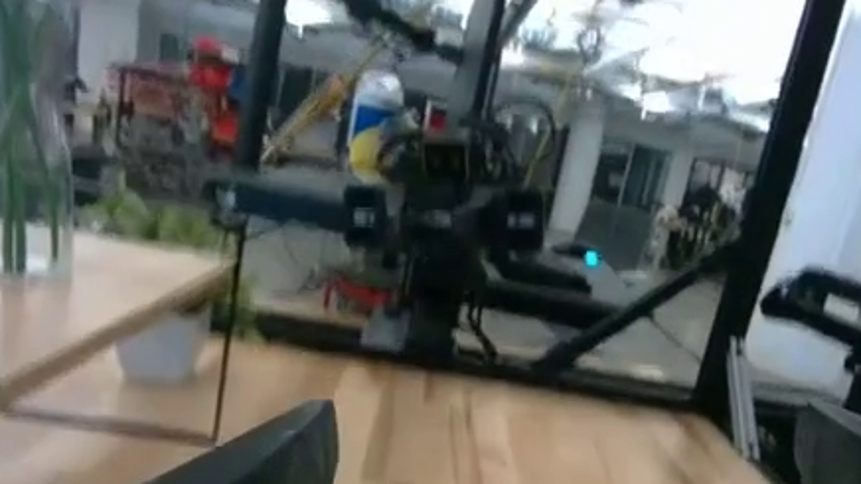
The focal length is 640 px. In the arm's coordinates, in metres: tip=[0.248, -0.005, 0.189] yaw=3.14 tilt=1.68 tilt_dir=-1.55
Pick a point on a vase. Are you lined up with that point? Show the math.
Vase: at (4, 184)
Where the gripper would land if lowered straight down: below the image
Offset right in the image ≈ -0.268 m
Offset up in the image ≈ 0.224 m
Image right, in the arm's axes = (cos(yaw), sin(yaw)) = (cos(3.14), sin(3.14)) = (-1.000, 0.002)
Image up, in the arm's axes = (-sin(yaw), cos(yaw)) = (-0.002, -1.000)
Move = offset right * image right + offset up * image up = -0.268 * (-1.000, 0.002) + 0.224 * (-0.002, -1.000) = (0.268, -0.225) m
Target = tip + move = (0.248, -0.005) + (0.268, -0.225) = (0.516, -0.230) m
Length of the move = sqrt(0.268^2 + (-0.225)^2) = 0.350 m
Lined up (within 0.02 m)? 0.350 >= 0.02, so no
